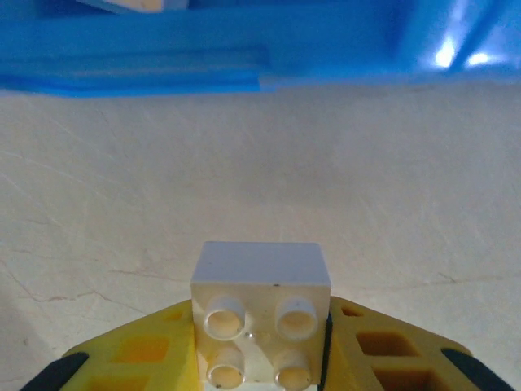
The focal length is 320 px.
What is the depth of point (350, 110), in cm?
12.5
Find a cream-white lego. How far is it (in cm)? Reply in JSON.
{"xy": [261, 295], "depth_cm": 7.3}
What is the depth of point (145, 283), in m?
0.15
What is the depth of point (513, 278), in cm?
13.1
